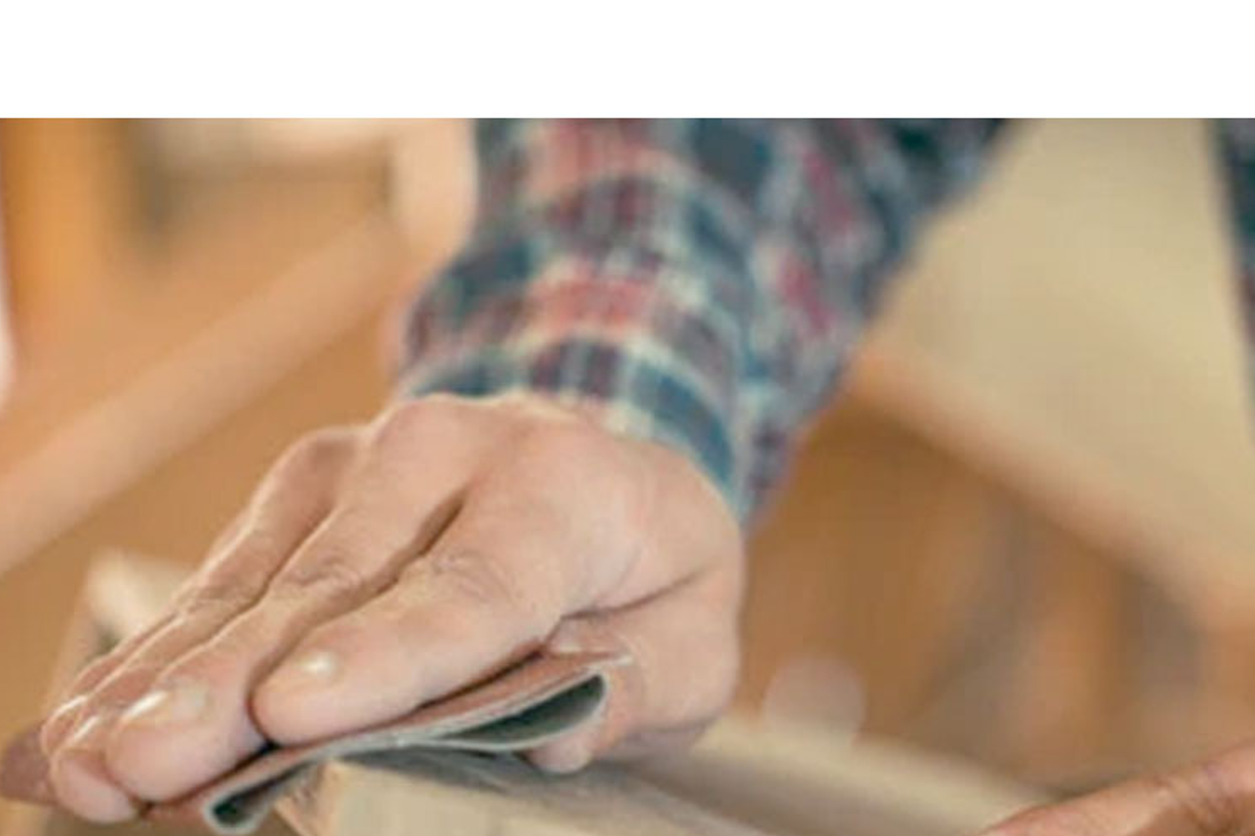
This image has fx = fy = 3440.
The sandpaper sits 64 cm from the camera.
